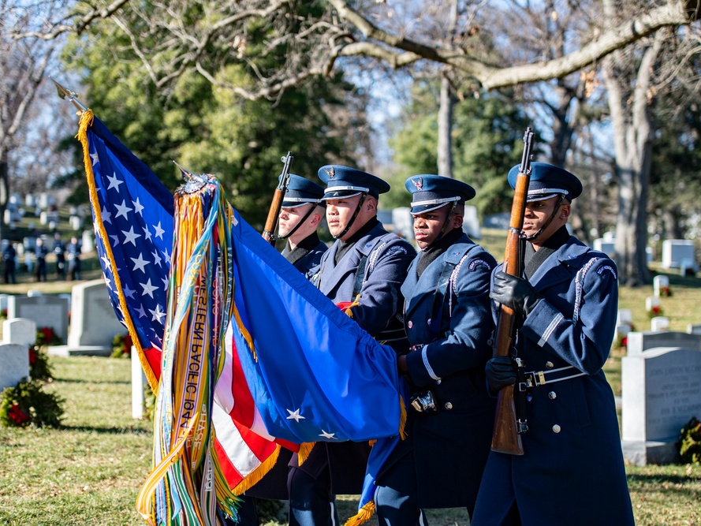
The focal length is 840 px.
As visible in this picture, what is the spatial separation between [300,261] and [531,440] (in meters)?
2.22

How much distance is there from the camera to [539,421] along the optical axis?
150 inches

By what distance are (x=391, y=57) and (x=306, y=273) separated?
7794mm

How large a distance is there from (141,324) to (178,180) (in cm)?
2196

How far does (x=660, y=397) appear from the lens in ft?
27.6

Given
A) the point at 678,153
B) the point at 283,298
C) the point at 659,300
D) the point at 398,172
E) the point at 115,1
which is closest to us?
the point at 283,298

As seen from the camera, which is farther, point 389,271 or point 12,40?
point 12,40

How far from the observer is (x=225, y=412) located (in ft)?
15.3

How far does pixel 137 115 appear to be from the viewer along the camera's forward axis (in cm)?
2663

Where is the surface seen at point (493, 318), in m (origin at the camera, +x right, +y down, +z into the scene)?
(0.70, 0.27, 4.11)

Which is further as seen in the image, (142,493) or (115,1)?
(115,1)

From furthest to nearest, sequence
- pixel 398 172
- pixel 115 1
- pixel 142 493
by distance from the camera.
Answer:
pixel 398 172
pixel 115 1
pixel 142 493

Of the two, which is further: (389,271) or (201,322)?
(389,271)

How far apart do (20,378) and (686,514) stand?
21.5ft

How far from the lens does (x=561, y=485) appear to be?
372cm

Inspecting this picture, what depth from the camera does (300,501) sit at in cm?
458

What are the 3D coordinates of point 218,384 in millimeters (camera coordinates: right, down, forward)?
(-670, 618, 4259)

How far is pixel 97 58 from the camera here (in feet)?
75.9

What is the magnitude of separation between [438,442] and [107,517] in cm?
282

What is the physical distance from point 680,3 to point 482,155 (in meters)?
30.5

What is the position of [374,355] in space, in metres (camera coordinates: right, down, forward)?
(0.12, 0.46, 4.12)

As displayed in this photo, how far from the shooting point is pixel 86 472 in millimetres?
7016

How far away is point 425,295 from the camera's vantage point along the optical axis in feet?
14.1
